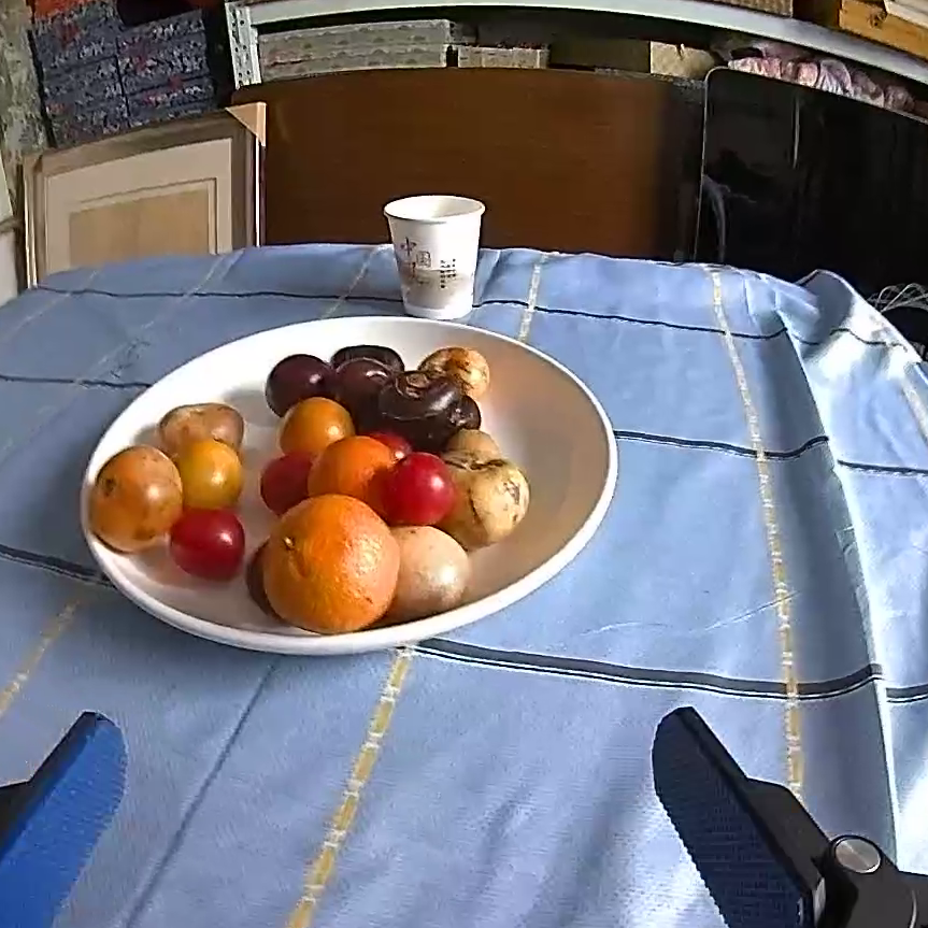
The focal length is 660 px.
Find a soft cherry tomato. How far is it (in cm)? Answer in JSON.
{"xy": [208, 543], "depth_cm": 27.0}
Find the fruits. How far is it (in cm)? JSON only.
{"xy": [334, 476], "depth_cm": 26.6}
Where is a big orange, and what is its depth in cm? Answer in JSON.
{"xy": [331, 565], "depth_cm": 21.0}
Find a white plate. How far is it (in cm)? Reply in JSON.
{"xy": [560, 401], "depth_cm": 33.9}
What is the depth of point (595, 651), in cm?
25.4
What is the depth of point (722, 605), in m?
0.264
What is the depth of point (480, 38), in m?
1.062
